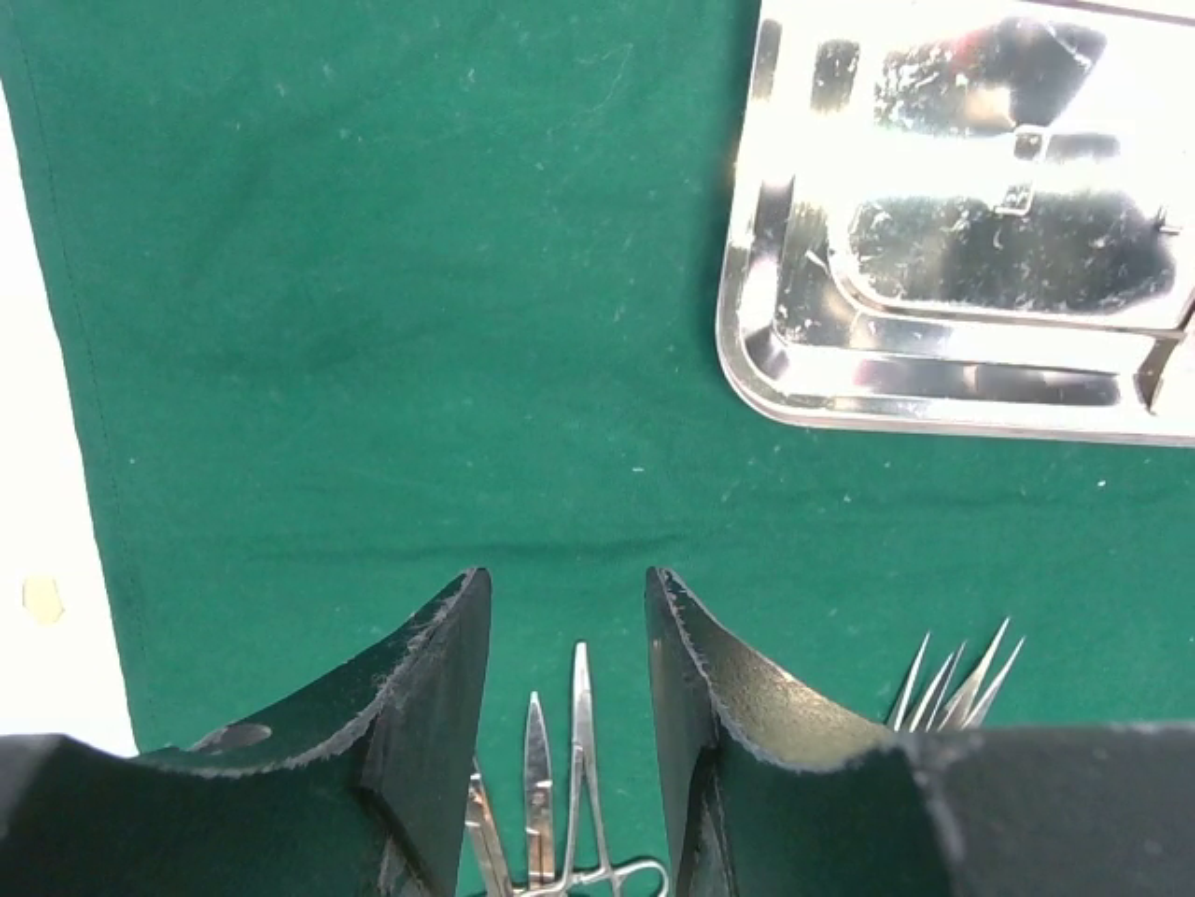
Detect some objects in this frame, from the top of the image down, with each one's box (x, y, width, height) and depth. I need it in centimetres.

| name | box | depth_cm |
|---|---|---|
| green cloth | [0, 0, 1195, 871] | 21.2 |
| silver metal tray | [717, 0, 478, 443] | 22.6 |
| silver metal tweezers | [465, 643, 203, 254] | 29.5 |

